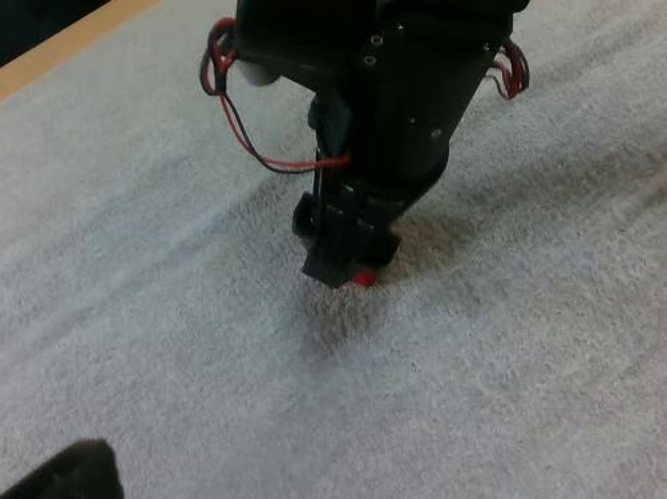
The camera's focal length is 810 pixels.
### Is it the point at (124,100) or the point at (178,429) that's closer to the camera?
the point at (178,429)

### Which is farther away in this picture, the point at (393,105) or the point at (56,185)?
the point at (56,185)

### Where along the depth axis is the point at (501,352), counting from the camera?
466 millimeters

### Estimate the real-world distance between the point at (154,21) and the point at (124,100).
84 millimeters

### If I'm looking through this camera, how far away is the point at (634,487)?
406 millimeters

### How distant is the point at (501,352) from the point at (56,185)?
356 millimeters

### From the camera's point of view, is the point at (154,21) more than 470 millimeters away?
yes

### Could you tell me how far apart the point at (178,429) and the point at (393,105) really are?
239 millimeters

